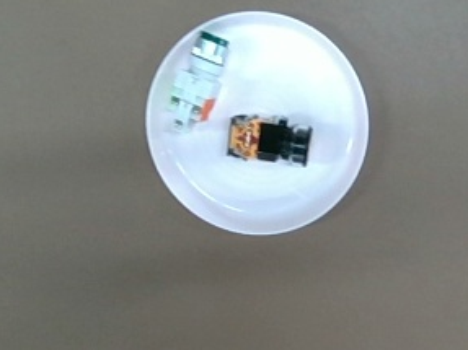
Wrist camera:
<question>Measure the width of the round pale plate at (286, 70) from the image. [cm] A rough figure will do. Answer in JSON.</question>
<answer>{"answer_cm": 19}</answer>
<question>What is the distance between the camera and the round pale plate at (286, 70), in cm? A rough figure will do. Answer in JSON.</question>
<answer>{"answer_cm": 52}</answer>
